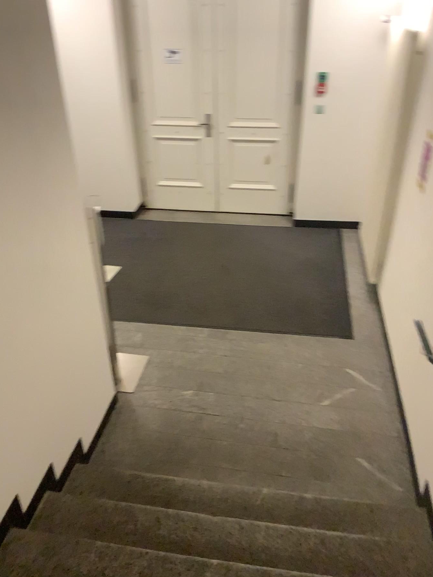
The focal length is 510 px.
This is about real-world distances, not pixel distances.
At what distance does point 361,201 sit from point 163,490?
2.86 metres

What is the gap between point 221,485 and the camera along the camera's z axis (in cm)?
283

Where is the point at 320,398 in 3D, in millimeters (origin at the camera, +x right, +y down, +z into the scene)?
(714, 761, 3539)

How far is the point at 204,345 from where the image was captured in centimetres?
405

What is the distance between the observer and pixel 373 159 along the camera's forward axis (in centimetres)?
398

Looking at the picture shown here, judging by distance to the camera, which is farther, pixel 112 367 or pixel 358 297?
pixel 358 297

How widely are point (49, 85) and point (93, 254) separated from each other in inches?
41.0

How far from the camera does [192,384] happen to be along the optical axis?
145 inches

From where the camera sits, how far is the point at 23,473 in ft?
7.60

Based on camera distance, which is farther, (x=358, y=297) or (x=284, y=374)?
(x=358, y=297)

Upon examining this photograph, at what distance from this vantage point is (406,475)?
289cm

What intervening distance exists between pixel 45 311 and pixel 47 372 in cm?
31

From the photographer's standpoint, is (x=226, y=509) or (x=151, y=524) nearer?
(x=151, y=524)

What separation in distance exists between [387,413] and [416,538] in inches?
39.9

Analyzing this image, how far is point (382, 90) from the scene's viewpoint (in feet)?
12.0

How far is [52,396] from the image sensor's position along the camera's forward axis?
2574 millimetres

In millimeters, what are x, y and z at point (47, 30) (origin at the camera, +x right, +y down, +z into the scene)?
(-743, -1138, 2227)

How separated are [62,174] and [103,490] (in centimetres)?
163

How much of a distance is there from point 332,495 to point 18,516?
5.24 feet

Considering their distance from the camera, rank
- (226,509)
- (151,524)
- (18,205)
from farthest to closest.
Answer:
(226,509)
(151,524)
(18,205)

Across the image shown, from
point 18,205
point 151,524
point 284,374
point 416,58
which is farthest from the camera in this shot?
point 284,374

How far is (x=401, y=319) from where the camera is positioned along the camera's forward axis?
10.1 feet

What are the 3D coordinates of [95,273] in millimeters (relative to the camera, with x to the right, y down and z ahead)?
(-719, -90, 3035)
